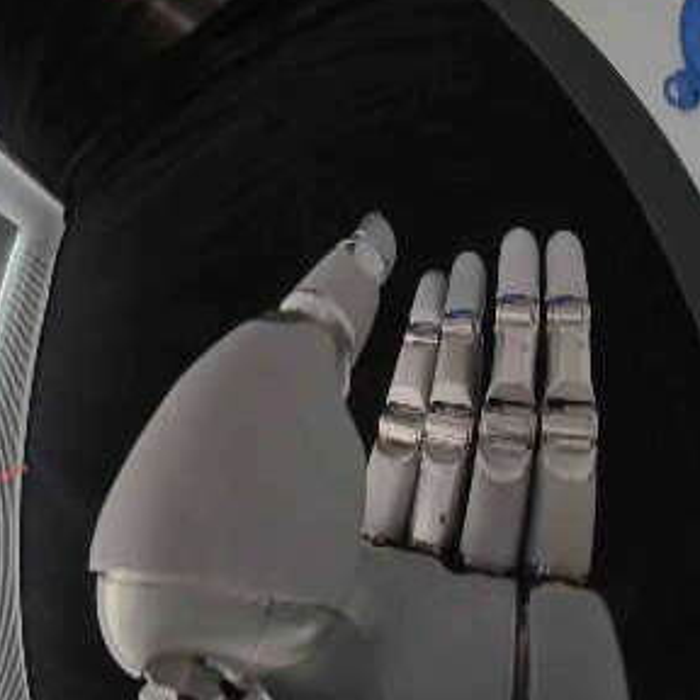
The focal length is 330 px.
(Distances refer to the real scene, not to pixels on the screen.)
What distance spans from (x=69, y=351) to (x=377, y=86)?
124.5 cm

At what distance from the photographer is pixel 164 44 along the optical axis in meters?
0.857

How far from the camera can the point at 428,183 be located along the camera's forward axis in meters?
0.697

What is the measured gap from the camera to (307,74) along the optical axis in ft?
2.930

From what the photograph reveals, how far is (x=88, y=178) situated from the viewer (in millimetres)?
1113

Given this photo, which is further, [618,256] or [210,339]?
[210,339]

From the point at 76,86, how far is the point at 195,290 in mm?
865

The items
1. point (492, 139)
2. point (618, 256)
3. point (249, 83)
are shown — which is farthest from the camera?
point (249, 83)

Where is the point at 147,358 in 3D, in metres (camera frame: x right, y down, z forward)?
(-0.554, 0.018, 0.806)

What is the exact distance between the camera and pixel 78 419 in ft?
2.792

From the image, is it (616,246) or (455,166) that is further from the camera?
(455,166)

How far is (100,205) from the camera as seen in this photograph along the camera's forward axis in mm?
1072

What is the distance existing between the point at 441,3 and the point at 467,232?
28.88 inches

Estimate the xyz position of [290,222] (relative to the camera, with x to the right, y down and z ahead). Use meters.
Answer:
(-0.143, -0.248, 0.772)

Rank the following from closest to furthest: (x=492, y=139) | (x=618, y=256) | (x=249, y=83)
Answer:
(x=618, y=256) → (x=492, y=139) → (x=249, y=83)

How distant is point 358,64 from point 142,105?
2.741 feet

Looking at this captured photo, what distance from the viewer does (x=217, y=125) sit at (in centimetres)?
95.1

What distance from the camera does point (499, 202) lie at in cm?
64.0

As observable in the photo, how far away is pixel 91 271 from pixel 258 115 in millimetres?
765

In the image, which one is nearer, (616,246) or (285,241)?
(616,246)

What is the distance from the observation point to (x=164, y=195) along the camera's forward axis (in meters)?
0.946

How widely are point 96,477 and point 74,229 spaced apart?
3.012 feet

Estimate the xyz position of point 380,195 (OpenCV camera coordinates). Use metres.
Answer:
(0.070, -0.281, 0.722)
